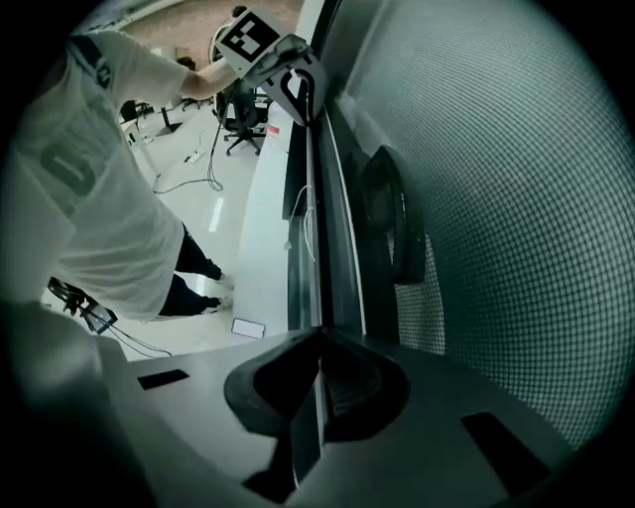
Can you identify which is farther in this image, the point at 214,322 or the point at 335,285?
the point at 214,322

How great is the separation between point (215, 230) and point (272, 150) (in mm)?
917

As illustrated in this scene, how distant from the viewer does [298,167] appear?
57.2 centimetres

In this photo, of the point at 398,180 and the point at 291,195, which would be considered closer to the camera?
the point at 398,180

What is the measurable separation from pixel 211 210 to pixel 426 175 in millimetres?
1728

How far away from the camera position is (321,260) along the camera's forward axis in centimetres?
13.0

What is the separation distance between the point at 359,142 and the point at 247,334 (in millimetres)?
901

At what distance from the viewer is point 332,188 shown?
139 mm

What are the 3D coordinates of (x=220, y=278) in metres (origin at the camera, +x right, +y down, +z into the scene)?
(-0.777, 0.192, 1.038)

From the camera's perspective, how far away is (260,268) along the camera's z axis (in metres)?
0.838

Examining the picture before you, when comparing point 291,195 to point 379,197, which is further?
point 291,195

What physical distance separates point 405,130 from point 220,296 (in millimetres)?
1348

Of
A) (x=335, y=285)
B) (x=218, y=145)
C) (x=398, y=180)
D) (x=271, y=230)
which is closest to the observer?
(x=398, y=180)

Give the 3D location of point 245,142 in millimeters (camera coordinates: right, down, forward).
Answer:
(-1080, -1615, 1740)

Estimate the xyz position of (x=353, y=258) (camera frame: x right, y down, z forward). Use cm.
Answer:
(2.6, 0.4, 11.6)

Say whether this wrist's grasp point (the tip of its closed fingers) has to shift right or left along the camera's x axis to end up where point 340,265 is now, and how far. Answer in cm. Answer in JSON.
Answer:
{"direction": "right", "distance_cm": 2.4}

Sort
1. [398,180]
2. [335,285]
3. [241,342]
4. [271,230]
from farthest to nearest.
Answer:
[271,230], [241,342], [335,285], [398,180]

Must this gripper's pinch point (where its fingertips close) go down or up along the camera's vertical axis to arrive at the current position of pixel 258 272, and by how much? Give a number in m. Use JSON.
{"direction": "down", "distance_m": 0.055}

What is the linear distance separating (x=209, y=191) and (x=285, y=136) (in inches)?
39.69

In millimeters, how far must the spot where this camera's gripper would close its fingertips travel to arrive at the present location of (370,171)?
152

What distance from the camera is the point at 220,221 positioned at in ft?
4.194

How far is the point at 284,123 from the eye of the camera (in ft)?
3.365

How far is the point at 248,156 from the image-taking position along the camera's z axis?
165.4 cm

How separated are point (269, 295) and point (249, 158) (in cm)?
181.3

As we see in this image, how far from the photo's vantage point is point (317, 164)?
16.4cm

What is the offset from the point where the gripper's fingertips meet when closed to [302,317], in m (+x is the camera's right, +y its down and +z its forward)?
(-0.091, 0.292, 0.671)

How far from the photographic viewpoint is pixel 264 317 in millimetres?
750
